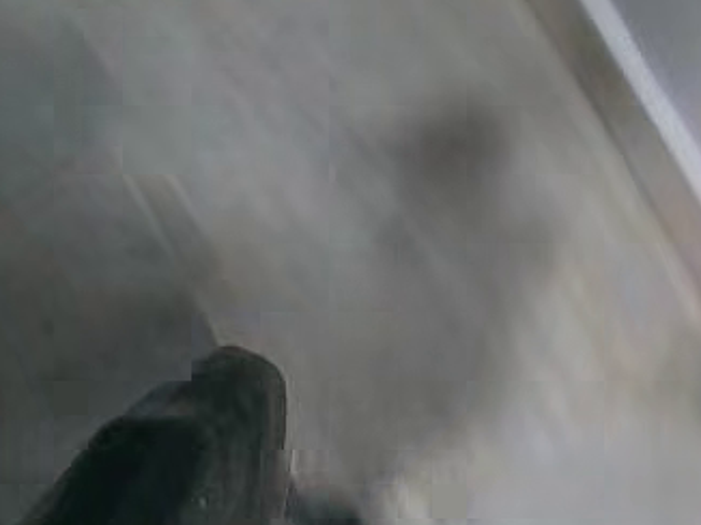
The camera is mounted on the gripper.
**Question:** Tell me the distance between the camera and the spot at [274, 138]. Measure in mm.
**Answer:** 632

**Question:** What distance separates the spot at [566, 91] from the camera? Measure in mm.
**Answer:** 628

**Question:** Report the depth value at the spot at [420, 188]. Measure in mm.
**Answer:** 625

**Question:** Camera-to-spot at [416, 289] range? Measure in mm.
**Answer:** 617

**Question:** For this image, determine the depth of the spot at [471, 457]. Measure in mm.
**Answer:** 604

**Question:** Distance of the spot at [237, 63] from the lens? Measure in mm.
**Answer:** 638

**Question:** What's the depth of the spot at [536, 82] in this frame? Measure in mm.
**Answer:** 629

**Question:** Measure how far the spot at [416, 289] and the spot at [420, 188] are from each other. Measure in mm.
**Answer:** 72

